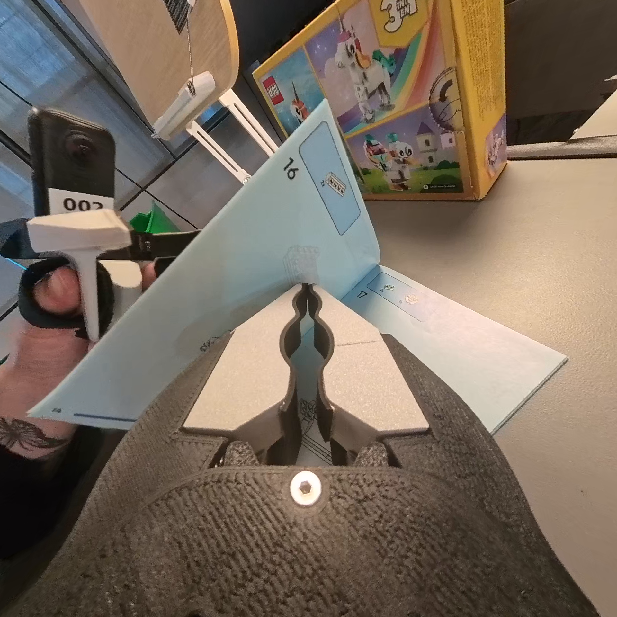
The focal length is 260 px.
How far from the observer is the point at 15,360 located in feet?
0.58

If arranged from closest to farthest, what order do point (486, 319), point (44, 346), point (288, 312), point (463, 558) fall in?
point (463, 558), point (288, 312), point (486, 319), point (44, 346)

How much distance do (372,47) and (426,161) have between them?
0.260 ft

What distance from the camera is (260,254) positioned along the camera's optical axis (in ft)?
0.40

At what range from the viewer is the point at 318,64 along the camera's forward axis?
7.63 inches

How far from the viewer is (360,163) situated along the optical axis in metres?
0.24

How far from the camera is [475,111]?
0.518 ft

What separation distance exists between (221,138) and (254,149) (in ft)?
0.98

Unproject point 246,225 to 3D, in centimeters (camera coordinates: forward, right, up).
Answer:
(11.1, -2.6, 3.6)

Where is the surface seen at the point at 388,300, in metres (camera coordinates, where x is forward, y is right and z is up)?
(0.181, 0.056, 0.005)

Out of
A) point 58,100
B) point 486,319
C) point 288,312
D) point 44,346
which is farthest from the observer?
point 58,100

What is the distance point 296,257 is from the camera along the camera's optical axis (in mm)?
135

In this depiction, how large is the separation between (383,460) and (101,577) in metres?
0.05

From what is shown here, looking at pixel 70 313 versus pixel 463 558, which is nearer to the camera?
pixel 463 558

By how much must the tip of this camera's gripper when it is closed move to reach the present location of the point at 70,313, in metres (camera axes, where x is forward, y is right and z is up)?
(0.004, -0.144, -0.017)

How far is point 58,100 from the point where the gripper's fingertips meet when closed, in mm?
2871

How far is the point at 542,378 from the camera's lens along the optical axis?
0.375ft

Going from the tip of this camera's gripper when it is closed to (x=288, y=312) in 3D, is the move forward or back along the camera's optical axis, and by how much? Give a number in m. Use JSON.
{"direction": "back", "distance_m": 0.045}

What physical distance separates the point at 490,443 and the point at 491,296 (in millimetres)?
114

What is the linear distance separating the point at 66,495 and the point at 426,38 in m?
0.43

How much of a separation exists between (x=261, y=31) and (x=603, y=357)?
158.7cm

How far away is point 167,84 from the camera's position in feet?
1.15

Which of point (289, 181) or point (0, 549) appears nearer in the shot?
point (289, 181)

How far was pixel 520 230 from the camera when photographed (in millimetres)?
164

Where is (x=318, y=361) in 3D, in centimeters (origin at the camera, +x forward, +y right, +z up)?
(18.2, 0.7, -3.7)

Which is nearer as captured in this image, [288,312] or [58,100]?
[288,312]

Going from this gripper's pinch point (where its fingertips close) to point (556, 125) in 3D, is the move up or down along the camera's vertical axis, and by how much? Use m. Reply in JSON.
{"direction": "up", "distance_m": 0.137}
